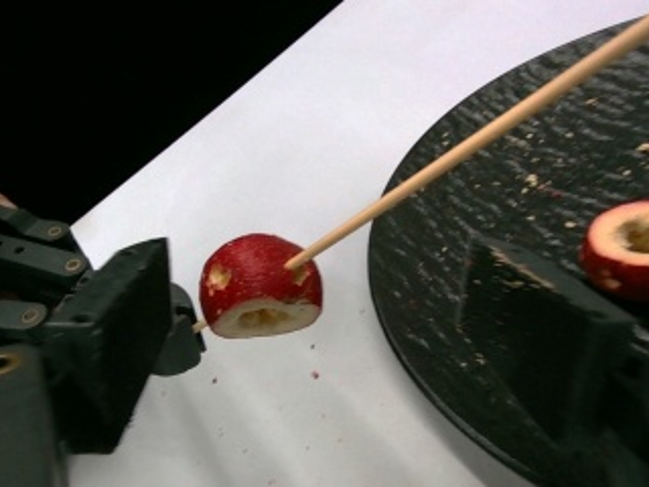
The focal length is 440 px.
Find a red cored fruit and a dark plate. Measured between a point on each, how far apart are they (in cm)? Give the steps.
Red cored fruit: at (647, 248), depth ≈ 12.8 cm
Dark plate: at (619, 147), depth ≈ 17.2 cm
Gap across the image ≈ 4.7 cm
Depth gap = 17.2 - 12.8 = 4.4 cm
Distance = sqrt(gap across the image^2 + depth gap^2) = sqrt(4.7^2 + 4.4^2) = 6.4 cm
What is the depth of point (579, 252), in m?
0.15
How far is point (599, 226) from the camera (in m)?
0.14
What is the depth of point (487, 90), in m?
0.22
